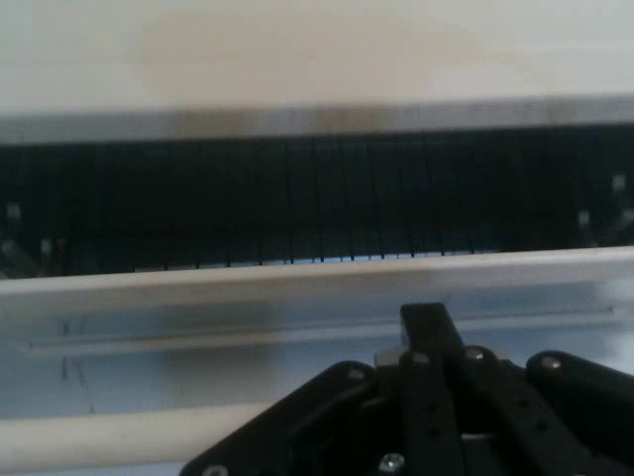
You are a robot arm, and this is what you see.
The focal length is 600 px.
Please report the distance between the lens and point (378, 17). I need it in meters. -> 0.214 meters from the camera.
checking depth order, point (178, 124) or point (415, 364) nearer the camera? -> Point (415, 364) is closest.
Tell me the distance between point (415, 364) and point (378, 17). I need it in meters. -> 0.136 meters or so.
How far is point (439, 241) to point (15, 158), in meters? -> roughly 0.357 meters
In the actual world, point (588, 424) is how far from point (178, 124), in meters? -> It's about 0.149 meters.
